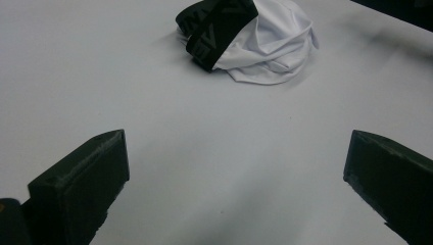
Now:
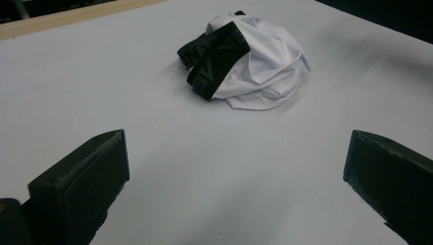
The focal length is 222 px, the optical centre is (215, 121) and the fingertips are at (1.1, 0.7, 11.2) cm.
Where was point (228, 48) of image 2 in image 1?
[233, 12]
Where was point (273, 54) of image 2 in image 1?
[281, 23]
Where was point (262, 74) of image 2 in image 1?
[269, 44]
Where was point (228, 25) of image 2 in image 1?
out of view
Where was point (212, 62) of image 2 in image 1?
[215, 27]
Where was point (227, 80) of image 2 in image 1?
[231, 48]
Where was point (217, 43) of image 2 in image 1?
[221, 6]
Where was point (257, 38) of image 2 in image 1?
[266, 5]
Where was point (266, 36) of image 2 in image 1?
[275, 2]
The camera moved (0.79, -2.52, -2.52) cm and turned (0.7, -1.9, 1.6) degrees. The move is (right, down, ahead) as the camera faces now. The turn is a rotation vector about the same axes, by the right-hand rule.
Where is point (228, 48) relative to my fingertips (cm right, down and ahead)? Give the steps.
In image 1: (233, 12)
Lens distortion: small
With the camera's turn undone = (233, 12) rotated by (-0.7, 1.9, -1.6) degrees = (237, 14)
Parallax in y = 14 - 48 = -34 px
Pixels from centre = 14 - 121 = -107 px
Depth = (focal length * move down - pixels from centre * move ahead) / parallax = (222 * (-2.52) - (-107) * (-2.52)) / (-34) = (-559.44 - 269.64) / (-34) = -829.08 / (-34) = 24.4 cm
Right of the camera = (x - centre x) * depth / focal length = (228 - 215) * 24.4 / 222 = 1.4 cm
Down from the camera = (y - centre y) * depth / focal length = (48 - 121) * 24.4 / 222 = -8.0 cm
From the fingertips = (right, down, depth) - fingertips = (1.4, -8.0, 24.4) - (1.1, 0.7, 11.2) = (0.3, -8.7, 13.2) cm
If I closed now, would that point be between the fingertips? no
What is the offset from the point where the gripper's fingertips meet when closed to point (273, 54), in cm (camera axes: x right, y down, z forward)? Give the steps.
In image 1: (281, 23)
Lens distortion: small
With the camera's turn undone = (281, 23) rotated by (-0.7, 1.9, -1.6) degrees = (286, 23)
Parallax in y = 23 - 54 = -31 px
Pixels from centre = 23 - 121 = -98 px
Depth = (focal length * move down - pixels from centre * move ahead) / parallax = (222 * (-2.52) - (-98) * (-2.52)) / (-31) = (-559.44 - 246.96) / (-31) = -806.4 / (-31) = 26.0 cm
Right of the camera = (x - centre x) * depth / focal length = (273 - 215) * 26.0 / 222 = 6.8 cm
Down from the camera = (y - centre y) * depth / focal length = (54 - 121) * 26.0 / 222 = -7.8 cm
From the fingertips = (right, down, depth) - fingertips = (6.8, -7.8, 26.0) - (1.1, 0.7, 11.2) = (5.7, -8.5, 14.8) cm
If I closed now, would that point be between the fingertips? no
